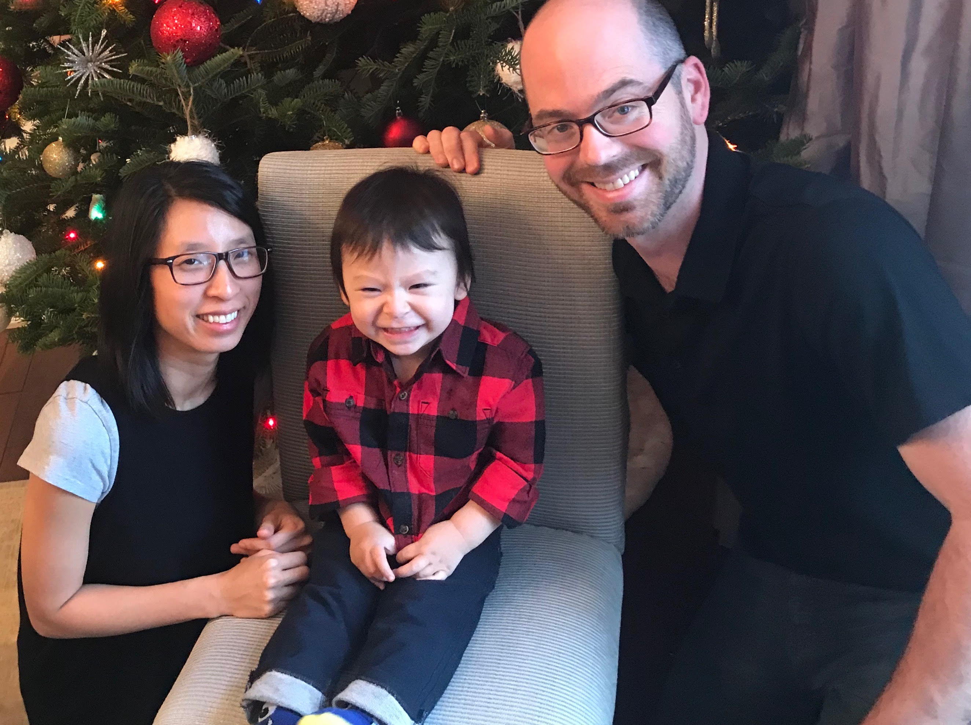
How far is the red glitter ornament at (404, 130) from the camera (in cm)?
134.0
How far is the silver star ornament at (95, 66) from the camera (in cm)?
127.3
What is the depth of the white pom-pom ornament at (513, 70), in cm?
123.1
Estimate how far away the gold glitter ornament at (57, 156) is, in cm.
137.7
